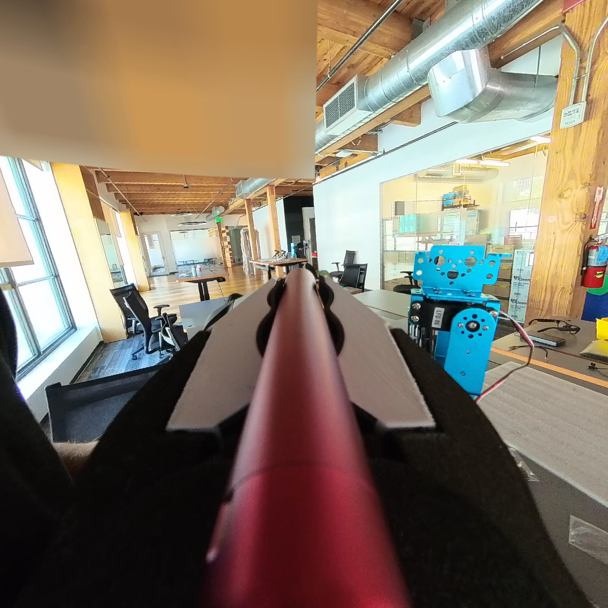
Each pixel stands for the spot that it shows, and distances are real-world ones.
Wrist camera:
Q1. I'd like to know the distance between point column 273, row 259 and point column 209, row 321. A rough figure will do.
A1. 4.6 meters

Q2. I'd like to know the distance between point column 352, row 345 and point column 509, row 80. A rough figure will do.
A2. 3.4 meters

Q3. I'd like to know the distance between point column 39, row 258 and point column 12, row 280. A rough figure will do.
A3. 1.0 meters

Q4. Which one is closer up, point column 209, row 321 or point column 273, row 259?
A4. Point column 209, row 321

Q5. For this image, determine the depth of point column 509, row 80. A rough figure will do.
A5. 2.2 meters

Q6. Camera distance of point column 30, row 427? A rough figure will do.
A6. 0.2 meters

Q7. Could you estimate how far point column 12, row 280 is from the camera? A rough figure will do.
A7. 2.7 meters

